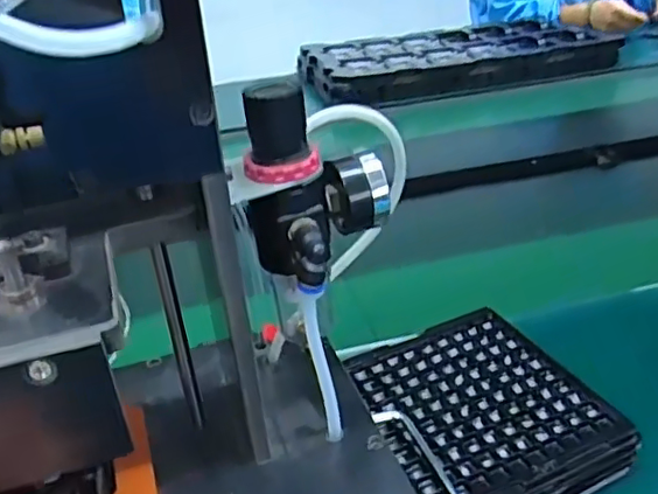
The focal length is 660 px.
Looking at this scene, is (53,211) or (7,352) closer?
(7,352)

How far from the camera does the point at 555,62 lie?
1.253 metres

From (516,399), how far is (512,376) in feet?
0.078

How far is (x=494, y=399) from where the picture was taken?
466mm

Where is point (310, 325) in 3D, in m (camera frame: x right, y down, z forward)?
(-0.009, 0.038, 0.318)

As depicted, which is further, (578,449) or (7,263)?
(578,449)

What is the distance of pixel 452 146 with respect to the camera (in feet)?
5.314

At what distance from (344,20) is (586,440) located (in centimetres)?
257.4

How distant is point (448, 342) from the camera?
52.1 cm

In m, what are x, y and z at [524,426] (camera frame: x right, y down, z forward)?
(0.132, 0.121, 0.442)

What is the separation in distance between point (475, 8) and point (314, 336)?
1640mm

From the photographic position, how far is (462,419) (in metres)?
0.452

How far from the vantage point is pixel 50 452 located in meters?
0.259

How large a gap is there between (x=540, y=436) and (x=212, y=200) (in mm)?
289

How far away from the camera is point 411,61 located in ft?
4.219

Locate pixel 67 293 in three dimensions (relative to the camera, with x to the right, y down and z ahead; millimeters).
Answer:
(-89, 16, 222)

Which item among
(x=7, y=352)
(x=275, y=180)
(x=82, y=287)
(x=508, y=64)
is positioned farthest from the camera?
(x=508, y=64)

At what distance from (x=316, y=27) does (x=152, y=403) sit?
2.651 meters

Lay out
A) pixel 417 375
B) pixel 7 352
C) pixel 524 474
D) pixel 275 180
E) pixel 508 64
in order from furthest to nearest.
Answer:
pixel 508 64 > pixel 417 375 > pixel 524 474 > pixel 275 180 > pixel 7 352

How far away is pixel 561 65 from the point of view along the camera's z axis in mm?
1259

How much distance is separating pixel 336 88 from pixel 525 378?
833 mm

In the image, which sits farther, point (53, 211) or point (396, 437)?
point (396, 437)

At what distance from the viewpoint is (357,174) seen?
322 millimetres
